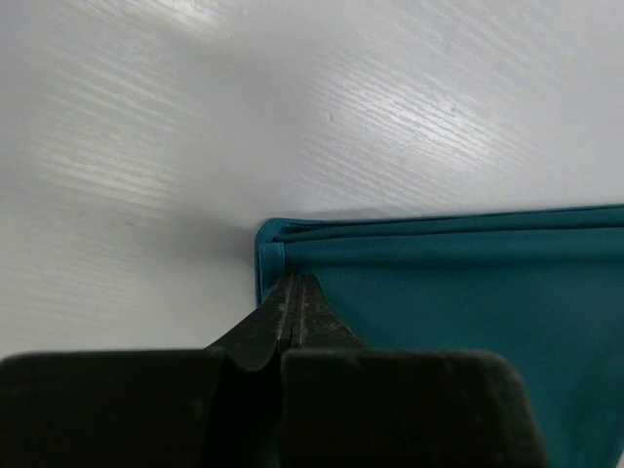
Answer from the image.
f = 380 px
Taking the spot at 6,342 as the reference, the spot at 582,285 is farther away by 1.6 inches.
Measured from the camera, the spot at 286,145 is 5.7 inches away.
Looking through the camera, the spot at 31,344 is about 6.2 inches away.
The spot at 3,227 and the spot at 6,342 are 2.0 inches apart.
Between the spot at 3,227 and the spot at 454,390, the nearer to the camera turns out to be the spot at 454,390.
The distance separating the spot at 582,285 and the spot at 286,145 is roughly 6.7 inches.
